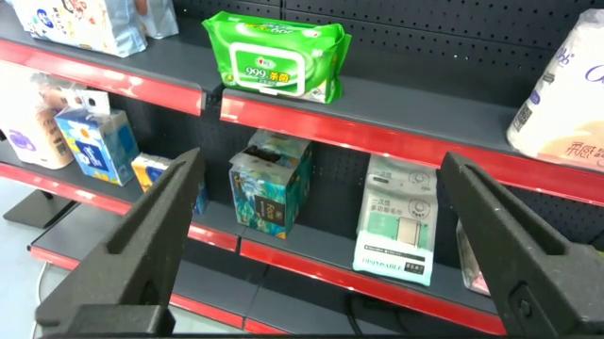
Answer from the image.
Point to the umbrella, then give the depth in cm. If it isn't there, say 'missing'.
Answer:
missing
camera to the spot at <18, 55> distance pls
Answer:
Around 55.3 cm.
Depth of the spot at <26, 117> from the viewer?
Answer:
Around 75.8 cm.
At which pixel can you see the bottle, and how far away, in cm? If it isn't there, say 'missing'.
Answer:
missing
